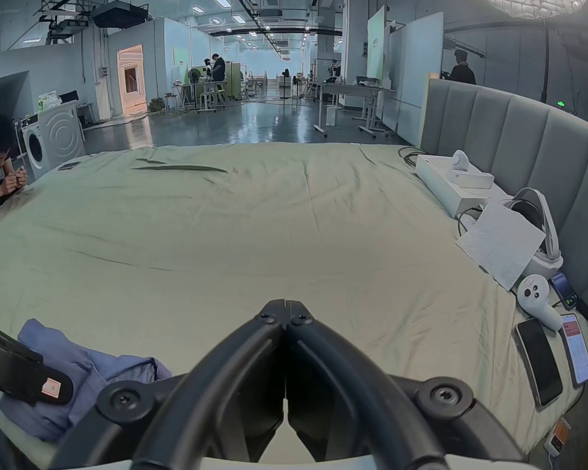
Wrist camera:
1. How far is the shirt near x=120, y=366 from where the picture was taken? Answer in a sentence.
The depth is 0.20 m.
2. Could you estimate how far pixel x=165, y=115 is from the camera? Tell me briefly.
Estimated at 4.71 m.
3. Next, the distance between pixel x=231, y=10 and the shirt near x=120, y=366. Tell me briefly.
8.02 m or so.
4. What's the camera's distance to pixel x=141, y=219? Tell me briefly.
Close to 0.46 m.
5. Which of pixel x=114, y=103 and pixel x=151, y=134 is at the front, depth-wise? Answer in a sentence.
Pixel x=151, y=134 is the nearer one.
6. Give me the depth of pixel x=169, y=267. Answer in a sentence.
I'd estimate 0.36 m.
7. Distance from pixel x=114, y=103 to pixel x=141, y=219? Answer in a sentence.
It comes to 7.95 m.
